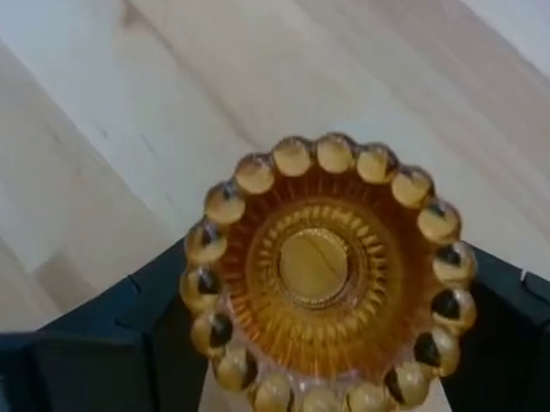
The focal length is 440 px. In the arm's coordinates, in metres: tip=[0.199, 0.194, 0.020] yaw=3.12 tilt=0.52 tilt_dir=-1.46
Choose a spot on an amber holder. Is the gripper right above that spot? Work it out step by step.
Amber holder: pixel (331, 270)
Where the gripper would land: (322, 245)
Gap right in the image ≈ 0.001 m
Gap up in the image ≈ -0.004 m
Image right, in the arm's axes = (cos(yaw), sin(yaw)) = (cos(3.12), sin(3.12)) = (-1.000, 0.022)
Image up, in the arm's axes = (-sin(yaw), cos(yaw)) = (-0.022, -1.000)
Move = gap right · image right + gap up · image up = 0.001 · (-1.000, 0.022) + (-0.004) · (-0.022, -1.000) = (-0.001, 0.004) m
Goal = tip + move = (0.199, 0.194) + (-0.001, 0.004) = (0.198, 0.198) m
Distance to move = √((-0.001)² + 0.004²) = 0.004 m
Lined up (within 0.02 m)? 0.004 < 0.02, so yes
